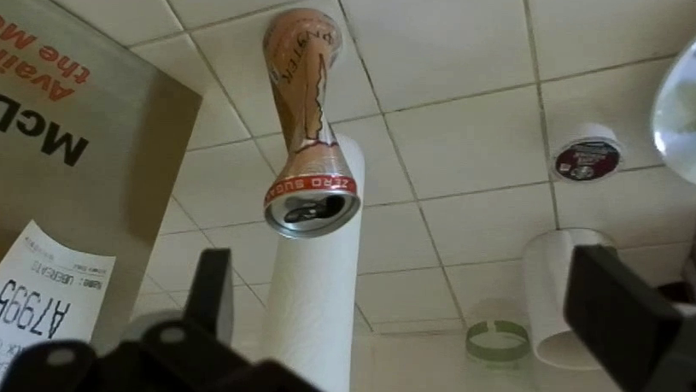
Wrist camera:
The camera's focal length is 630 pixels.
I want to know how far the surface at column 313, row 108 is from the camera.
0.343 metres

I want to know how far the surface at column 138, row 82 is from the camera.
0.445 metres

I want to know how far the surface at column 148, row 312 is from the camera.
0.789 metres

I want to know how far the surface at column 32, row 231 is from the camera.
0.337 metres

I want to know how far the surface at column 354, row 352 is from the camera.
0.793 metres

